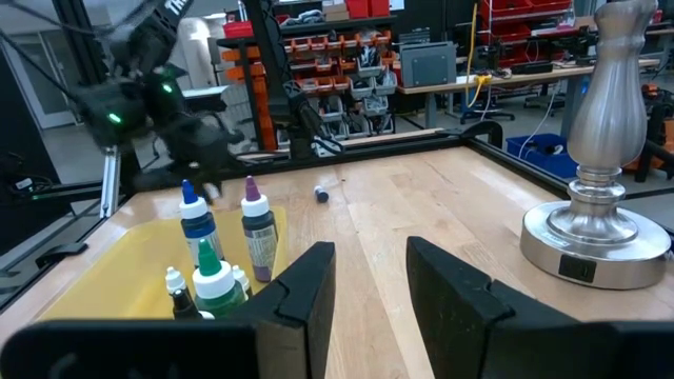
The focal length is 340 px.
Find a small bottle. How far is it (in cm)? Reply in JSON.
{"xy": [258, 220], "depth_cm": 35.2}
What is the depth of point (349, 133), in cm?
243.7
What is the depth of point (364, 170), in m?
0.69
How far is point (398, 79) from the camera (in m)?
2.35
